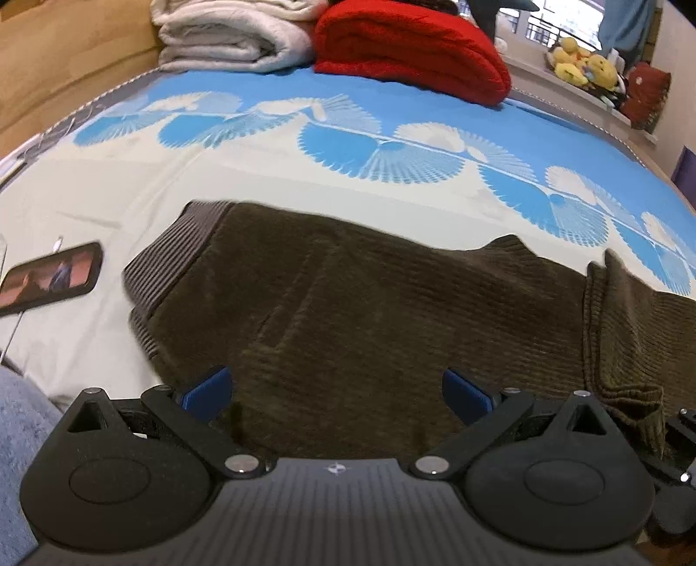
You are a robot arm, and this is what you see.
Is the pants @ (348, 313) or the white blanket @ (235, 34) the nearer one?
The pants.

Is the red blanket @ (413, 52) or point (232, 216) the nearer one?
Point (232, 216).

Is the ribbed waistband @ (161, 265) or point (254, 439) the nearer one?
Point (254, 439).

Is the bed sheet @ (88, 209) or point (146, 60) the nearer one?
The bed sheet @ (88, 209).

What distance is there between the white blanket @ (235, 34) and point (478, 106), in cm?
About 74.7 centimeters.

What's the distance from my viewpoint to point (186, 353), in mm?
About 190 millimeters.

